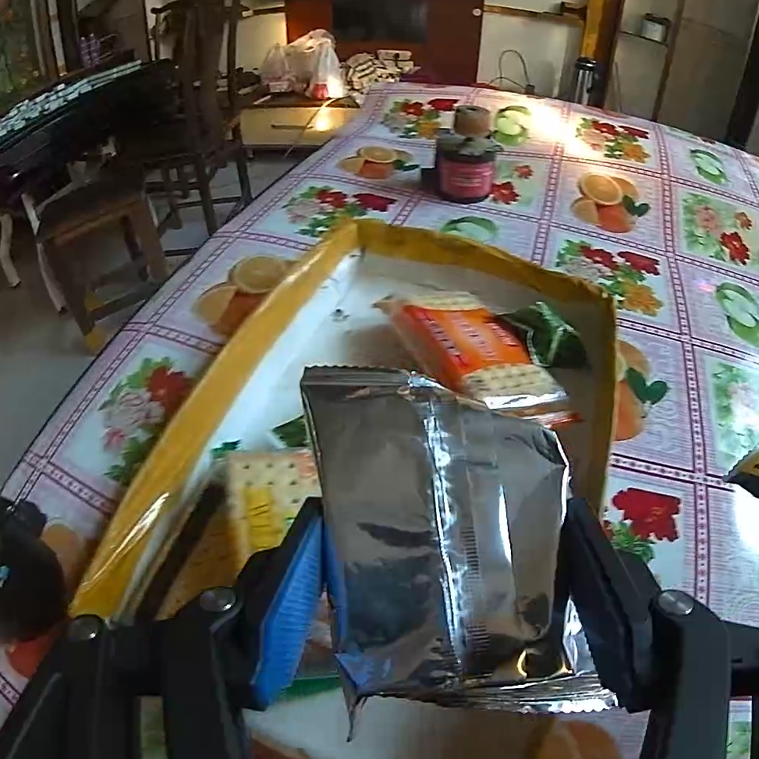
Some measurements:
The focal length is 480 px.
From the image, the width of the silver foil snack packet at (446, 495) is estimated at 5.3 centimetres.
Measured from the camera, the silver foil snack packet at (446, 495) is 10.7 centimetres away.
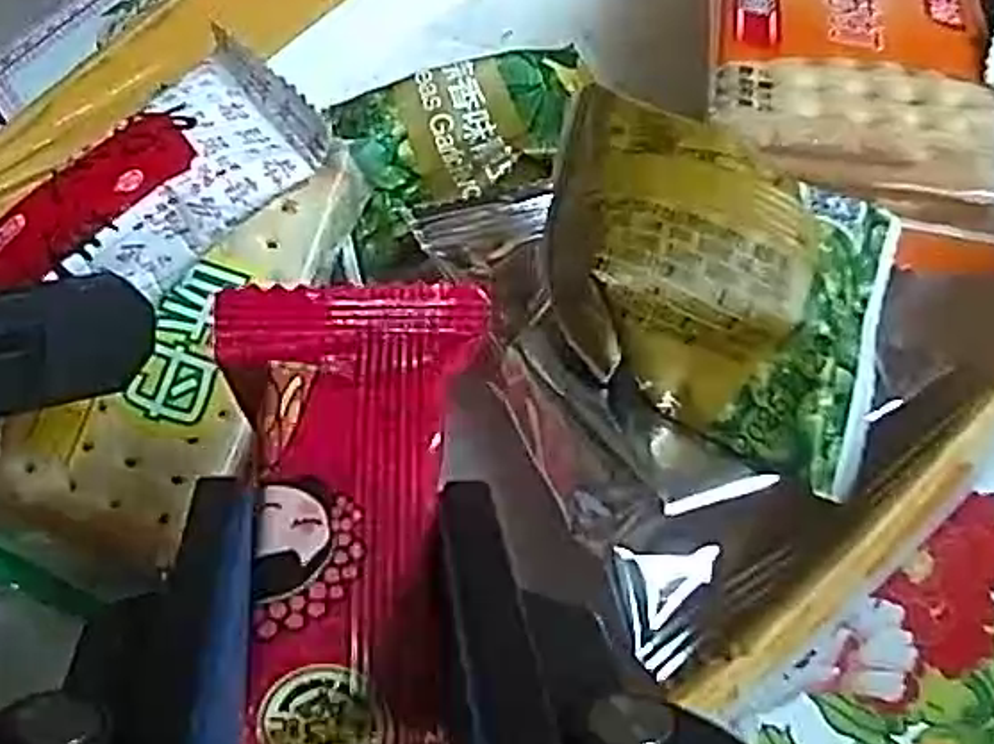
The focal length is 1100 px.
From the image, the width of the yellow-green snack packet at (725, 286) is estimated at 3.7 centimetres.
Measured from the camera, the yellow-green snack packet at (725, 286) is 14.1 centimetres away.
